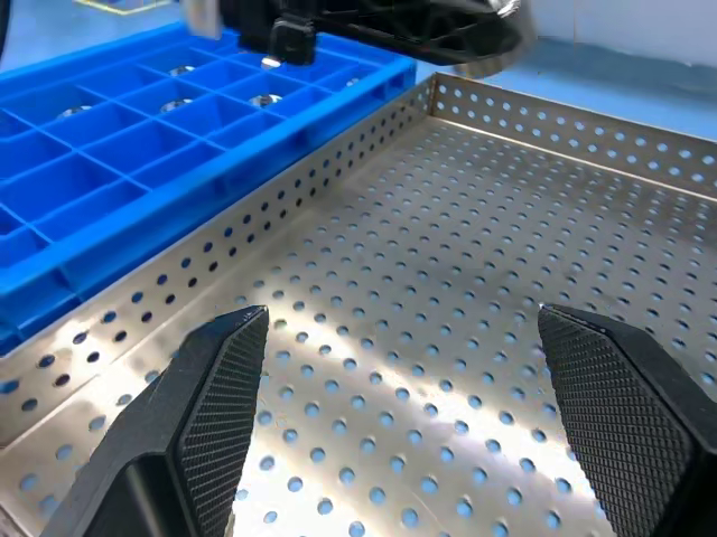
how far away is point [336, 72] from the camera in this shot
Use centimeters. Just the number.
43.3

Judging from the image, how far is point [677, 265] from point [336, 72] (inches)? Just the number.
13.1

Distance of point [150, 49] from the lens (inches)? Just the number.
17.6

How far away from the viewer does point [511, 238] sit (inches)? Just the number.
12.4

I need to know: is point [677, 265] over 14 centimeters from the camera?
yep

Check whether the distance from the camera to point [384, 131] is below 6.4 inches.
nope

